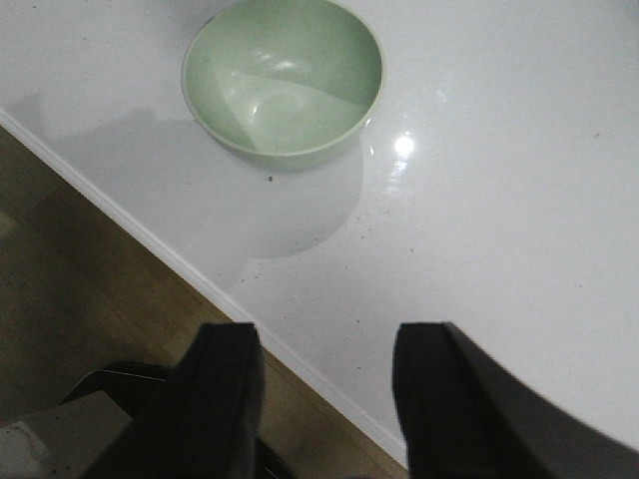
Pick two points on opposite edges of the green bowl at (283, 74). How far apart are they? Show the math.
Real span ≈ 12.8 cm
Edge pixels: (183, 84), (380, 84)
Span in pixels = 380 - 183 = 197 px
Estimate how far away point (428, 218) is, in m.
0.346
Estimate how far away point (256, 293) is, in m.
0.328
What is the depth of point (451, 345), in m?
0.100
